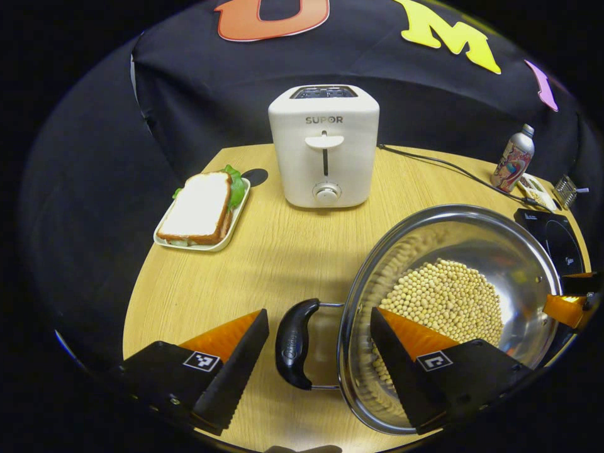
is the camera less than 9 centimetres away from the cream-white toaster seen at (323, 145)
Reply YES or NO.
NO

